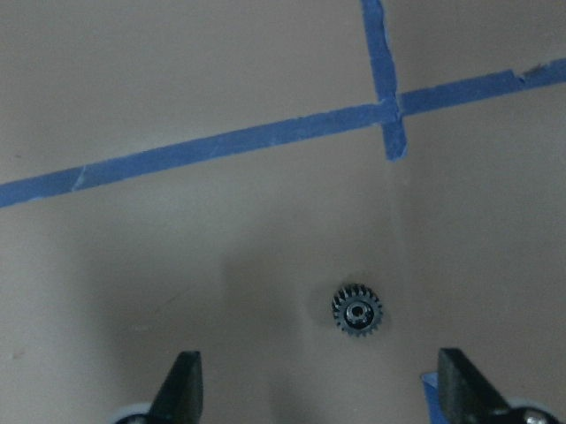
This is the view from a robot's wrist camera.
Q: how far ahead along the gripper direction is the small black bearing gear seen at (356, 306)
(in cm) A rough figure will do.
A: 3
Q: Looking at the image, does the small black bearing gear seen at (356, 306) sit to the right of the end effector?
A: yes
